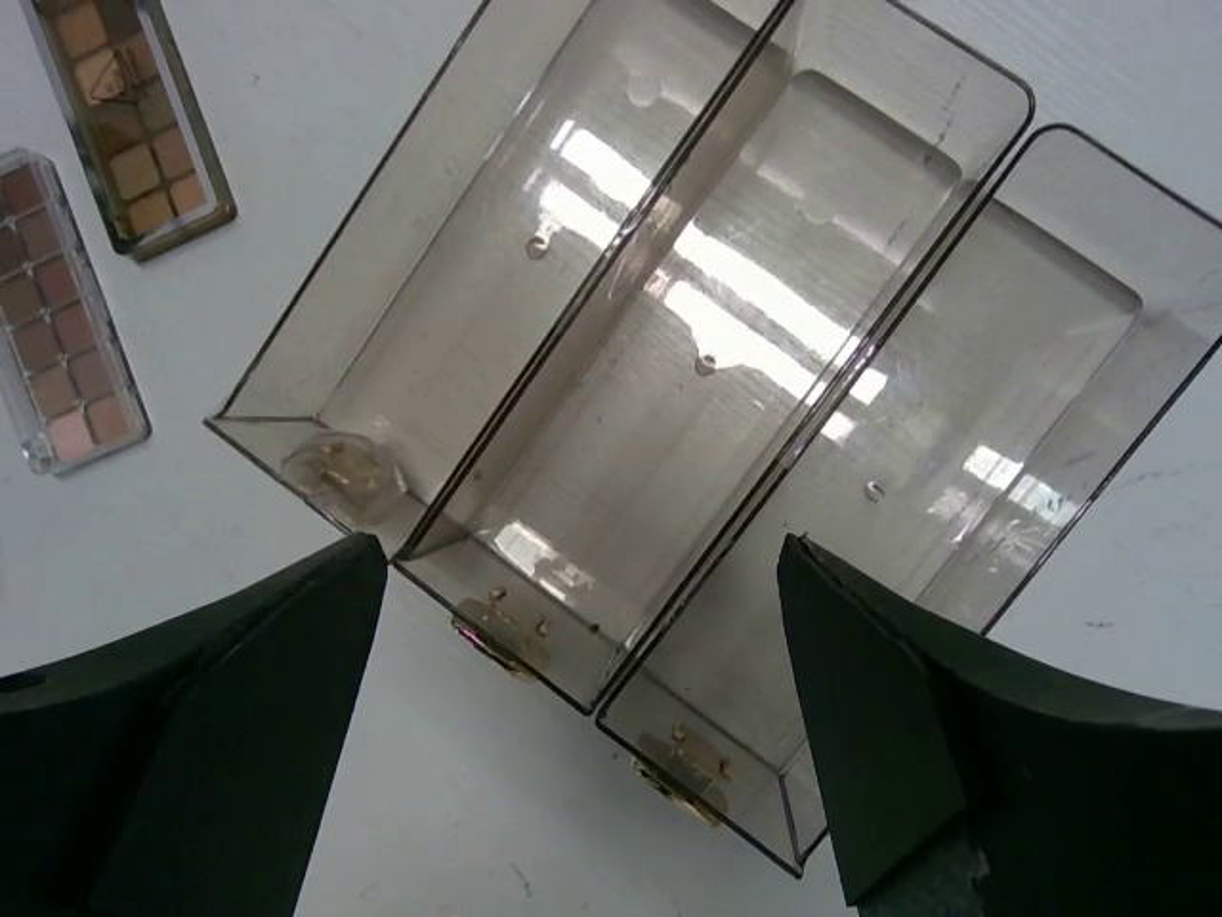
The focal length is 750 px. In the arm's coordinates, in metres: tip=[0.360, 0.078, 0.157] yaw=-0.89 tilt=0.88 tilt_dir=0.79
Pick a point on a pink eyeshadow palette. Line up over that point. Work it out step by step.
Pink eyeshadow palette: at (69, 392)
Going straight down, the gripper lands at: (640, 508)
Offset right in the picture ≈ -0.246 m
Offset up in the picture ≈ 0.045 m
Picture right, in the arm's axes = (cos(yaw), sin(yaw)) = (cos(-0.89), sin(-0.89)) = (0.629, -0.777)
Picture up, in the arm's axes = (-sin(yaw), cos(yaw)) = (0.777, 0.629)
Move = offset right × picture right + offset up × picture up = -0.246 × (0.629, -0.777) + 0.045 × (0.777, 0.629) = (-0.120, 0.219) m
New position = tip + move = (0.360, 0.078) + (-0.120, 0.219) = (0.240, 0.297) m
Length of the move = √((-0.120)² + 0.219²) = 0.250 m
Lined up to begin with (within 0.02 m)? 0.250 ≥ 0.02, so no
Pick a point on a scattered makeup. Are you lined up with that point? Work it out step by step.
Scattered makeup: at (111, 58)
Going straight down, the gripper lands at: (640, 508)
Offset right in the picture ≈ -0.220 m
Offset up in the picture ≈ 0.182 m
Picture right, in the arm's axes = (cos(yaw), sin(yaw)) = (cos(-0.89), sin(-0.89)) = (0.629, -0.777)
Picture up, in the arm's axes = (-sin(yaw), cos(yaw)) = (0.777, 0.629)
Move = offset right × picture right + offset up × picture up = -0.220 × (0.629, -0.777) + 0.182 × (0.777, 0.629) = (0.003, 0.285) m
New position = tip + move = (0.360, 0.078) + (0.003, 0.285) = (0.363, 0.363) m
Length of the move = √(0.003² + 0.285²) = 0.285 m
Lined up (within 0.02 m)? 0.285 ≥ 0.02, so no
